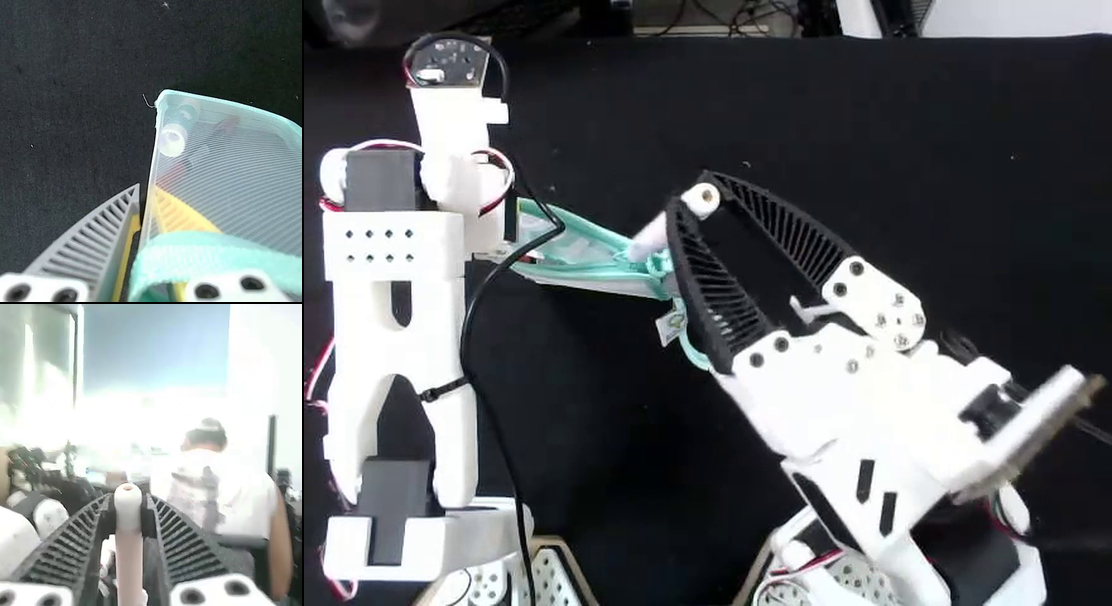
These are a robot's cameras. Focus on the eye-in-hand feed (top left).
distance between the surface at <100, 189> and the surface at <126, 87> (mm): 95
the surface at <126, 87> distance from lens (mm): 244
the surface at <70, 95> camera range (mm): 247
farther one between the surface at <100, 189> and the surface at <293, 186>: surface at <100, 189>
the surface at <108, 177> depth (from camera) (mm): 259
